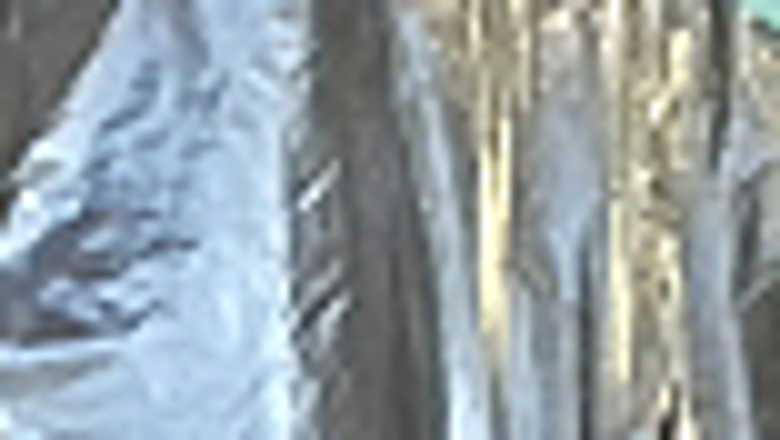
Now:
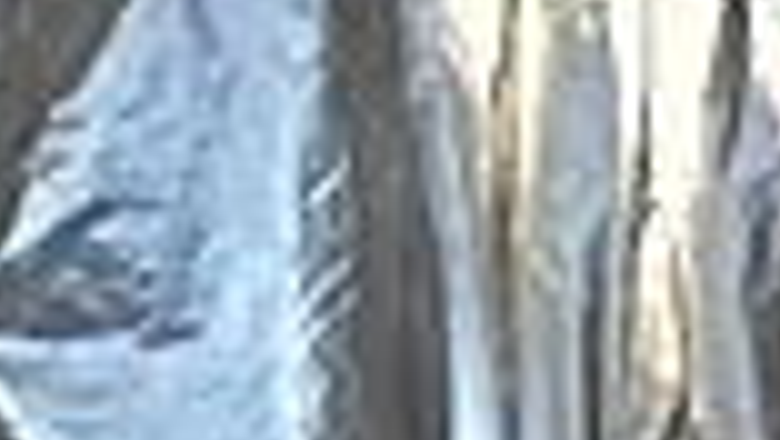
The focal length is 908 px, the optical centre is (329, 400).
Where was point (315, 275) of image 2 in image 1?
[305, 281]
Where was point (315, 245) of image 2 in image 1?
[305, 250]
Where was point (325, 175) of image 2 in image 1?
[315, 178]
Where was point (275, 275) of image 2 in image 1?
[265, 281]
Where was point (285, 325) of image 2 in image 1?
[275, 332]
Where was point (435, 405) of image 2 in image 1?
[426, 409]
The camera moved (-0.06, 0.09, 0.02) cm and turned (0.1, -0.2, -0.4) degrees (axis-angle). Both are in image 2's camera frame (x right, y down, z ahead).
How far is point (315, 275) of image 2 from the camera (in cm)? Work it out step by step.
Match in image 1: (305, 281)
Lens distortion: small
Corrected for the turn = (305, 281) rotated by (-0.1, 0.2, 0.4) degrees = (309, 282)
Parallax in y = 282 - 275 = 7 px, too small to triangulate
Depth by eye ≈ 12.4 cm
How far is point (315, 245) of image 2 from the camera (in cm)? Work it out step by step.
Match in image 1: (305, 250)
Lens distortion: small
Corrected for the turn = (305, 250) rotated by (-0.1, 0.2, 0.4) degrees = (309, 251)
Parallax in x = 309 - 315 = -6 px, too small to triangulate
Depth by eye ≈ 12.4 cm
